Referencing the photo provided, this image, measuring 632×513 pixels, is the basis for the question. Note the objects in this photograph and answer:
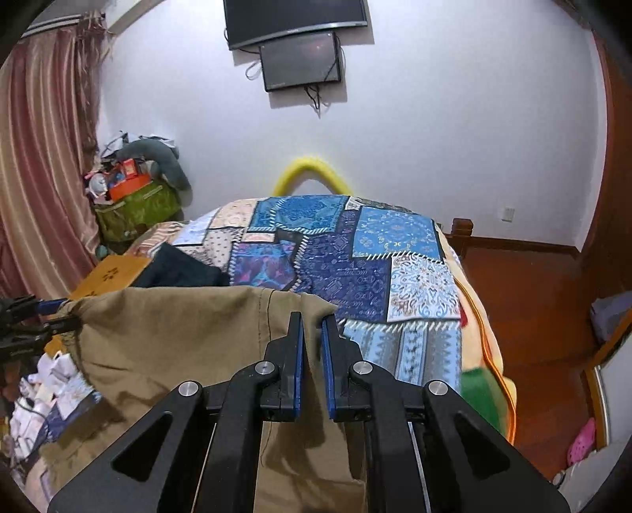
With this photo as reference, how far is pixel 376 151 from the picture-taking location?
1174 millimetres

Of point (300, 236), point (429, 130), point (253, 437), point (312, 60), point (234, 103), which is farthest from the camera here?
point (234, 103)

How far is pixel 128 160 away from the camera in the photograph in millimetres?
1134

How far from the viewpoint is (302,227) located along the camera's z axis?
0.607 m

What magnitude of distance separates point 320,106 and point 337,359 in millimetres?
1309

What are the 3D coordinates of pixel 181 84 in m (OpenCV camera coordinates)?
(-0.808, -1.130, 1.085)

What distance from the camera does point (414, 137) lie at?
1.070m

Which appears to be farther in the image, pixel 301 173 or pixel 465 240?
pixel 301 173

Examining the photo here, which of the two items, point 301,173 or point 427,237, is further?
point 301,173

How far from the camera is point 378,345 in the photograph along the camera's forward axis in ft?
1.140

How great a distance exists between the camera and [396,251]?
1.514ft

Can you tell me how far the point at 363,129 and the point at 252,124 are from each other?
61.9 centimetres

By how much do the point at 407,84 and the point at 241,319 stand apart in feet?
4.281

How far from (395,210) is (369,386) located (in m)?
0.605

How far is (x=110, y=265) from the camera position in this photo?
73.1 cm

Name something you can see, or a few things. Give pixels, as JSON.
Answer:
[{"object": "khaki pants", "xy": [178, 336]}]

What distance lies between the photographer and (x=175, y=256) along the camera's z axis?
46.5cm

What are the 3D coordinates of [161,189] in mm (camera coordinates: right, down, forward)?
(-1014, -499, 1403)
